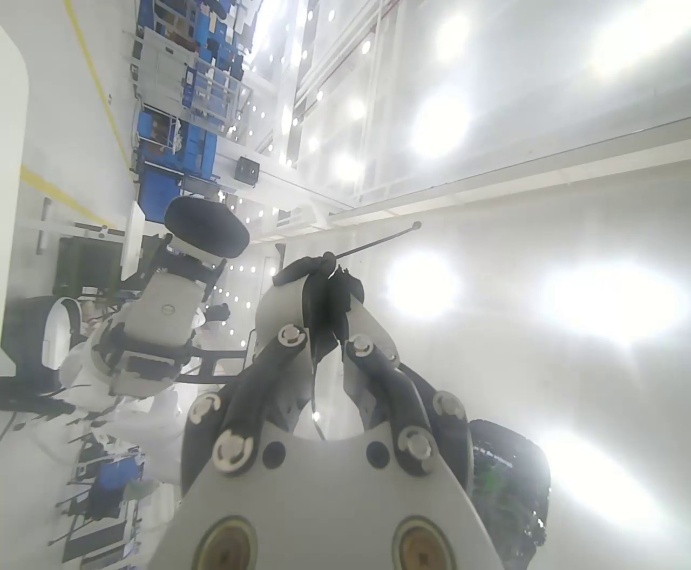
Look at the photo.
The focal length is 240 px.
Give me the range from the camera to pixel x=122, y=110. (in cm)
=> ~358.5 centimeters
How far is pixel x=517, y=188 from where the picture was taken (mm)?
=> ~2910 millimeters
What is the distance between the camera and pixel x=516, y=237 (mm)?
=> ~2910 millimeters
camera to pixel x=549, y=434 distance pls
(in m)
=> ~2.450 meters
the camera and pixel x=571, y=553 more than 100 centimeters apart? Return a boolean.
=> true
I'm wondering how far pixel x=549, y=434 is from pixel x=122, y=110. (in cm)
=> ~684.4 centimeters
